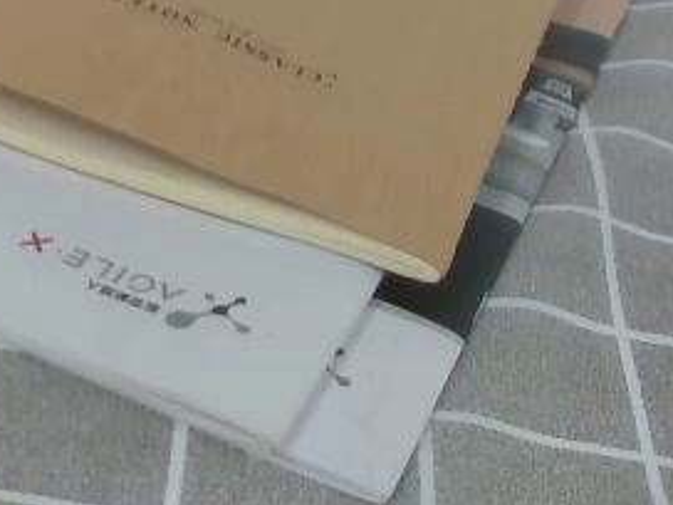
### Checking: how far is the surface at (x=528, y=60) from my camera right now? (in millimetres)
398 millimetres

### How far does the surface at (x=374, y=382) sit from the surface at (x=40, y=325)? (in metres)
0.068 metres

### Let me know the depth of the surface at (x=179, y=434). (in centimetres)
28.2 centimetres

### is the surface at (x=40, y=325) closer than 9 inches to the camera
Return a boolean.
false

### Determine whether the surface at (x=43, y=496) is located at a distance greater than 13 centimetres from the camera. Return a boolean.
true

